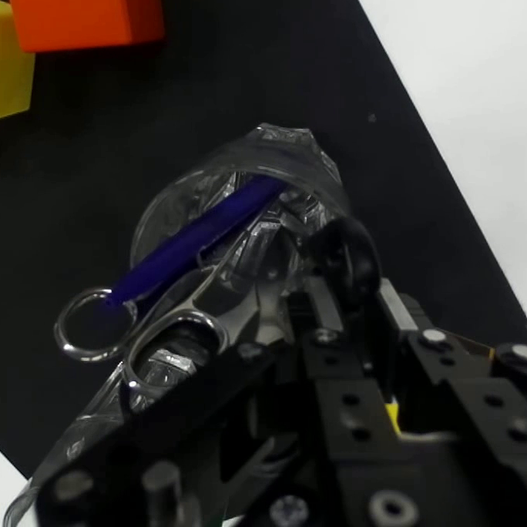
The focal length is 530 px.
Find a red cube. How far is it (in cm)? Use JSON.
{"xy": [72, 11], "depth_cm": 21.3}
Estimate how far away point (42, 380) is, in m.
0.365
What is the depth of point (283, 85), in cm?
26.2
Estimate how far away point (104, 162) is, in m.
0.292
